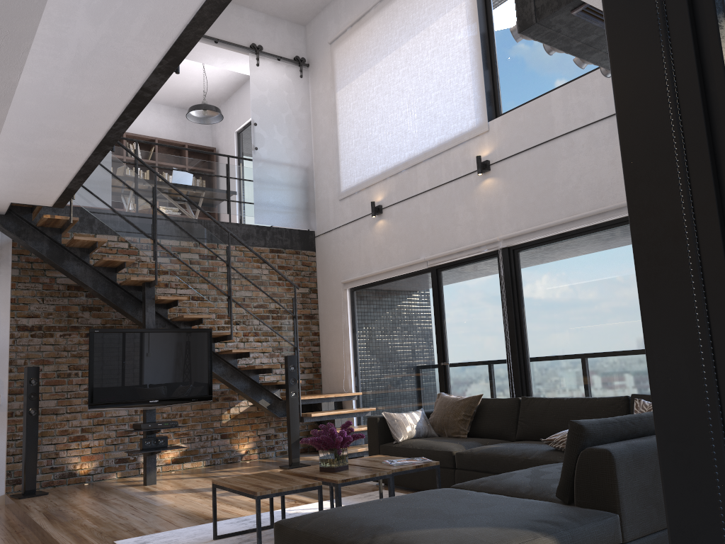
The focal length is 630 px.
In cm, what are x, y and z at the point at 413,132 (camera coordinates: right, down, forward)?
(57, -166, 702)

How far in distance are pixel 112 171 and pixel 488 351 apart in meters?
4.10

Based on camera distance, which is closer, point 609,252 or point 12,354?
point 609,252

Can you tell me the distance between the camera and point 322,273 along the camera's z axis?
8466 mm

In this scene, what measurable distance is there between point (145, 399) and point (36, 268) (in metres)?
1.89

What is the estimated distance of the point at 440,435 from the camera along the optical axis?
546 cm

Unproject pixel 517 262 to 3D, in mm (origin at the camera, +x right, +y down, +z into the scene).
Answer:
(1445, -179, 5837)

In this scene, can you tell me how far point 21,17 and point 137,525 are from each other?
339cm

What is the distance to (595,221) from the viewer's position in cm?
509

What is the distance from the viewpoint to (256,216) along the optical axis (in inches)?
319

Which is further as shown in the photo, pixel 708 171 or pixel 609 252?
pixel 609 252

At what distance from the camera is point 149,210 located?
637cm

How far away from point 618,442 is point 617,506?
0.31 m

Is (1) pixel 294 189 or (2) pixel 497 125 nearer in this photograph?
(2) pixel 497 125

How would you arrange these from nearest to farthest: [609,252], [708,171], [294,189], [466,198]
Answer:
1. [708,171]
2. [609,252]
3. [466,198]
4. [294,189]

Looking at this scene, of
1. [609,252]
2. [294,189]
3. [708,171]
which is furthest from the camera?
[294,189]

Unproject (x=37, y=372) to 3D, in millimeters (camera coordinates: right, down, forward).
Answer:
(-3139, 875, 6072)

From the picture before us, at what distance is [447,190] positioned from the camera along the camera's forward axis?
21.5 feet

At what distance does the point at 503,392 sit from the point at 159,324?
12.0 ft

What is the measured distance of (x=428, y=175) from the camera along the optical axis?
267 inches

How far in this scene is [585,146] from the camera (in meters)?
5.21

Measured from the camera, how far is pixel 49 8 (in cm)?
287

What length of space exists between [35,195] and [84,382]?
2.15 metres
